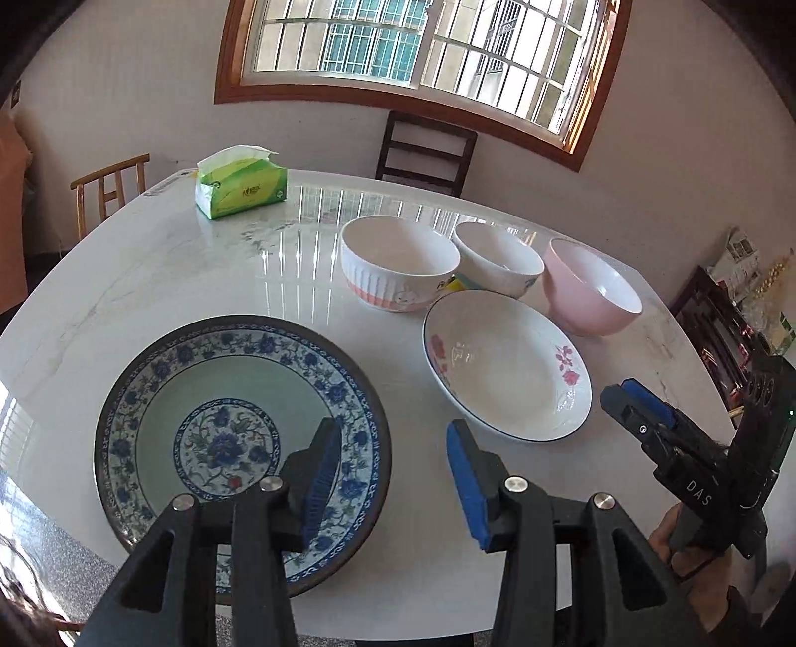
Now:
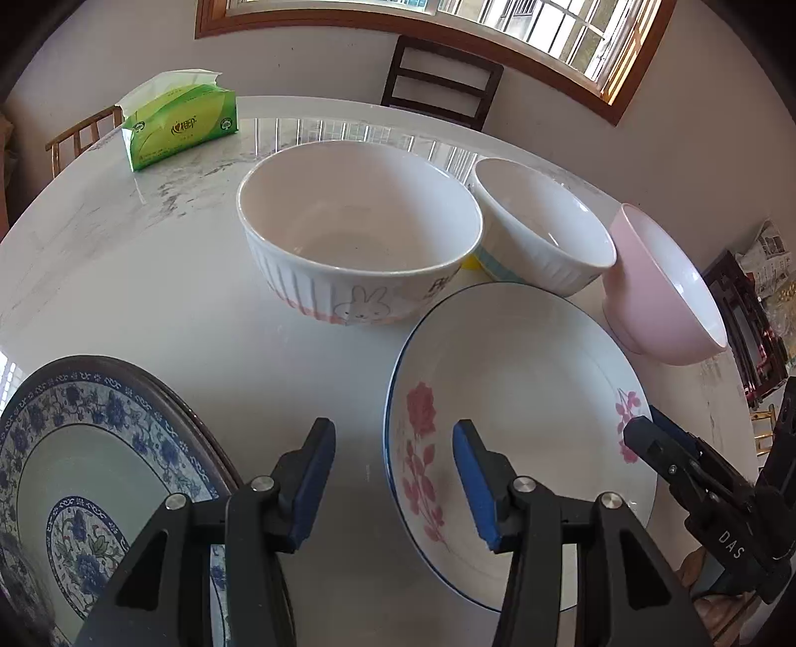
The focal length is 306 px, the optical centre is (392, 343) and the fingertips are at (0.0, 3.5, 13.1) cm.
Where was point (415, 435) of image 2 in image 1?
[435, 352]
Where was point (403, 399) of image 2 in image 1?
[429, 339]
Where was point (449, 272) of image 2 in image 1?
[444, 279]
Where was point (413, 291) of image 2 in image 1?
[429, 287]
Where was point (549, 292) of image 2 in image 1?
[505, 295]
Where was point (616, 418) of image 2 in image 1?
[557, 362]
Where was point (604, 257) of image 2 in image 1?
[535, 271]
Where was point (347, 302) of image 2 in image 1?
[401, 291]
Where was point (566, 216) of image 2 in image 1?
[514, 251]
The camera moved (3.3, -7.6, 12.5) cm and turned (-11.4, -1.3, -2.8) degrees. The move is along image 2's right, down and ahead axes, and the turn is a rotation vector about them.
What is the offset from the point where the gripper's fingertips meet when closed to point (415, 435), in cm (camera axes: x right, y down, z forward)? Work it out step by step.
Same point in image 1: (435, 352)
Lens distortion: small
Corrected for the turn = (435, 352) rotated by (11.4, 1.3, 2.8) degrees = (444, 293)
Disparity in y = 293 - 435 = -142 px
Pixels from centre = 293 - 343 = -50 px
Depth = (focal length * move down - pixels from centre * move ahead) / disparity = (306 * (-7.6) - (-50) * 12.5) / (-142) = (-2325.6 - (-625)) / (-142) = -1700.6 / (-142) = 12.0 cm
Right of the camera = (x - centre x) * depth / focal length = (415 - 392) * 12.0 / 306 = 0.9 cm
Down from the camera = (y - centre y) * depth / focal length = (435 - 343) * 12.0 / 306 = 3.6 cm
From the fingertips = (right, down, depth) - fingertips = (0.9, 3.6, 12.0) - (0.0, 3.5, 13.1) = (0.9, 0.1, -1.1) cm
Would the fingertips close on that exact spot? yes
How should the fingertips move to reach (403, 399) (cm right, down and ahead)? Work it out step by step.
Same point in image 1: (429, 339)
Lens distortion: small
Corrected for the turn = (429, 339) rotated by (11.4, 1.3, 2.8) degrees = (439, 279)
Disparity in y = 279 - 399 = -120 px
Pixels from centre = 279 - 343 = -64 px
Depth = (focal length * move down - pixels from centre * move ahead) / disparity = (306 * (-7.6) - (-64) * 12.5) / (-120) = (-2325.6 - (-800)) / (-120) = -1525.6 / (-120) = 12.7 cm
Right of the camera = (x - centre x) * depth / focal length = (403 - 392) * 12.7 / 306 = 0.5 cm
Down from the camera = (y - centre y) * depth / focal length = (399 - 343) * 12.7 / 306 = 2.3 cm
From the fingertips = (right, down, depth) - fingertips = (0.5, 2.3, 12.7) - (0.0, 3.5, 13.1) = (0.5, -1.2, -0.4) cm
Would the fingertips close on that exact spot? maybe
